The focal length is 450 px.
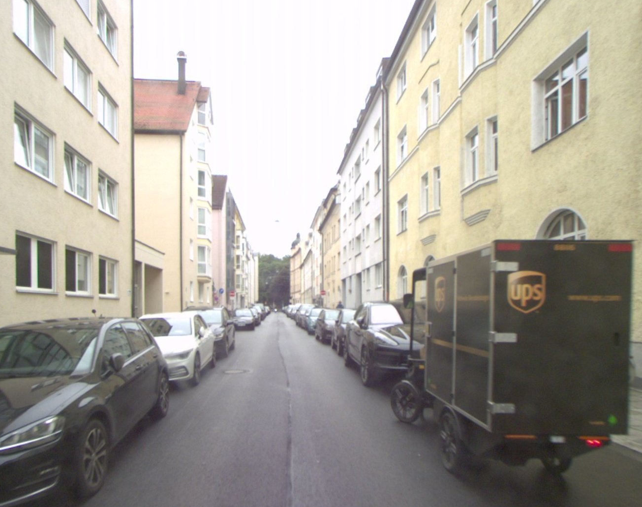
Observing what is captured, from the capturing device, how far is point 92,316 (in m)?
11.3

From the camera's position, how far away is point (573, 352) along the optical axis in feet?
10.4

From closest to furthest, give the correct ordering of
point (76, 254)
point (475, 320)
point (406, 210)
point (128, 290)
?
point (475, 320), point (76, 254), point (128, 290), point (406, 210)

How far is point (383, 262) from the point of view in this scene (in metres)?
25.2

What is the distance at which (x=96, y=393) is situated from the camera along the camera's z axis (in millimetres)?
3808

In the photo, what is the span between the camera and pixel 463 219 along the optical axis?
15300 millimetres

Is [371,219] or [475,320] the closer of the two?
[475,320]

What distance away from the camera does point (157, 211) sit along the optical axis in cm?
2725

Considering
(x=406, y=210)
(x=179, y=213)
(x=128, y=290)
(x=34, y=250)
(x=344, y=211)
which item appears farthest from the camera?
(x=344, y=211)

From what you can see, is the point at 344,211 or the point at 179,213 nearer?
the point at 179,213

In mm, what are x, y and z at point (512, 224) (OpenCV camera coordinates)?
(4721, -649, 12003)

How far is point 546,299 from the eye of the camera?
10.4 ft

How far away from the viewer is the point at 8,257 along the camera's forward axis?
7861 millimetres

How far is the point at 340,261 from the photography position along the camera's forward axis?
44.9m

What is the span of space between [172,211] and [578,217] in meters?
23.0

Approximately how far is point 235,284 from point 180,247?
2468 centimetres

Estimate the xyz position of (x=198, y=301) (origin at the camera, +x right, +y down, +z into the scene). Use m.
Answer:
(-8.85, 3.42, 30.77)

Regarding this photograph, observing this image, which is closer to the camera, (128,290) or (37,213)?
(37,213)

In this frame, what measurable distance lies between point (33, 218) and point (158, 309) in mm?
11989

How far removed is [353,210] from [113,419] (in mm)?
32664

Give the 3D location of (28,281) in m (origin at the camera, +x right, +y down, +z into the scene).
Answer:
(-6.63, 0.61, 9.50)

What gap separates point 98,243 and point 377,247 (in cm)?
1684

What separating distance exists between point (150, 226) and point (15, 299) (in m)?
18.7
